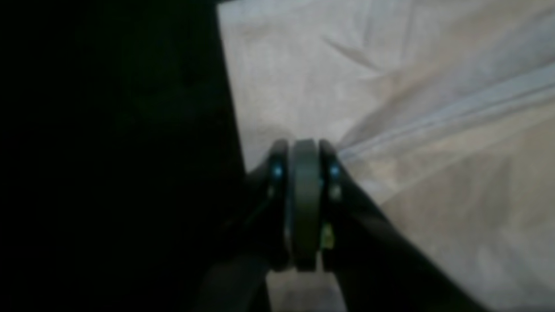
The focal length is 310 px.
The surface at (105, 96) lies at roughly 15.3 centimetres from the camera.
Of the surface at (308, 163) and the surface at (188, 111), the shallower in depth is the surface at (308, 163).
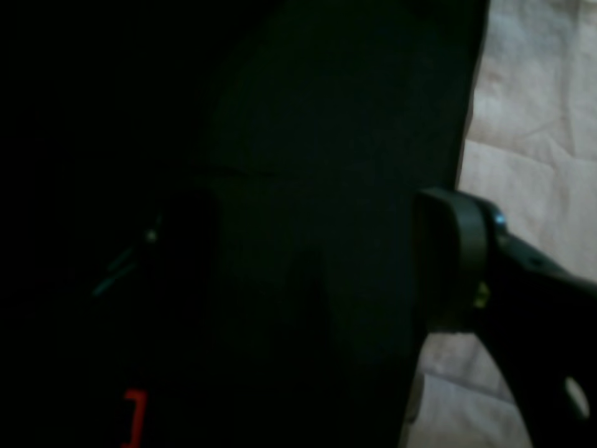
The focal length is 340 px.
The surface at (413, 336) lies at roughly 21.2 centimetres from the camera.
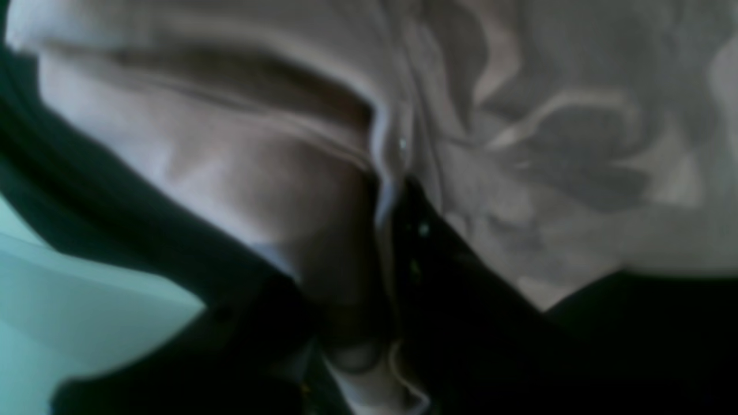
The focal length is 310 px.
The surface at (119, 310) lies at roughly 40.8 centimetres from the camera.
